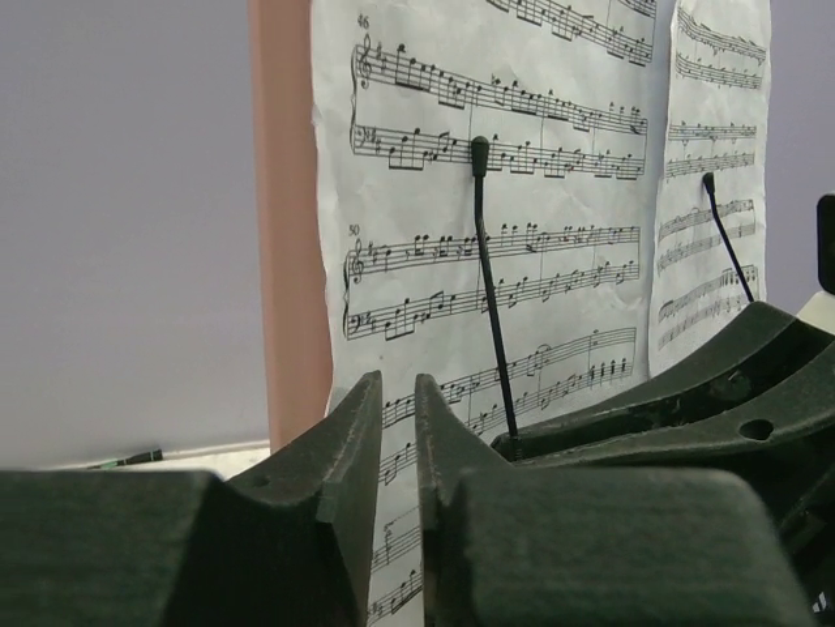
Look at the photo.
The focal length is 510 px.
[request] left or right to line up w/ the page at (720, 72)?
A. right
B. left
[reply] A
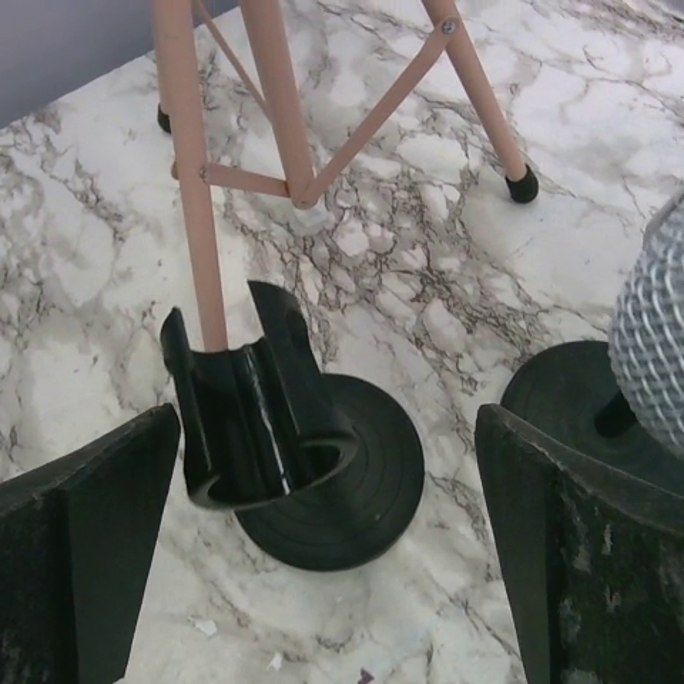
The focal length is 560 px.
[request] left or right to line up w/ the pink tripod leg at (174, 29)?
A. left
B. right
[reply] A
